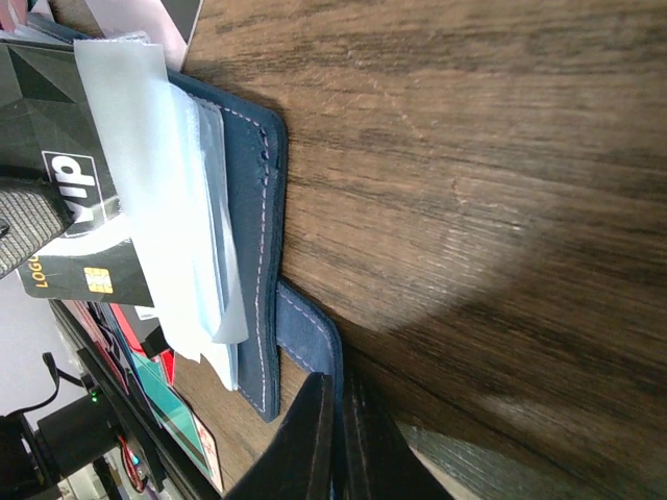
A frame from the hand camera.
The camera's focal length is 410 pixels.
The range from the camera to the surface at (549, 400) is 0.061 m.
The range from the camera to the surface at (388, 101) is 0.063 m.
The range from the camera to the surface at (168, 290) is 0.128 m.
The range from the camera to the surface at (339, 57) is 0.066 m.
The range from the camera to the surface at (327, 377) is 0.088 m.
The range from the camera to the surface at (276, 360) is 0.117 m.
